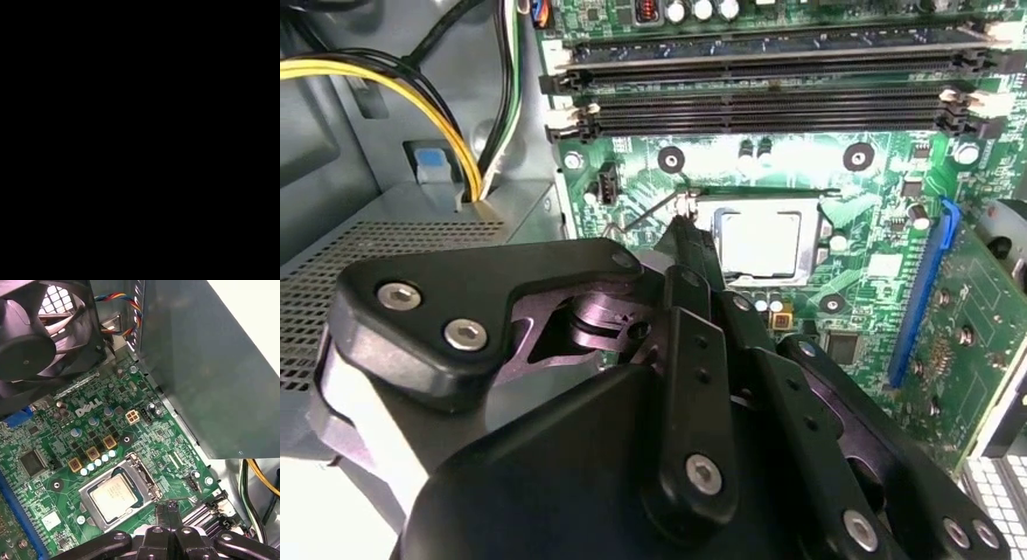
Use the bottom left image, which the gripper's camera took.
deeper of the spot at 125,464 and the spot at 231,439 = the spot at 125,464
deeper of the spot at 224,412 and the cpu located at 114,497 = the cpu located at 114,497
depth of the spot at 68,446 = 21.9 cm
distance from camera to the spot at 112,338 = 20.3 cm
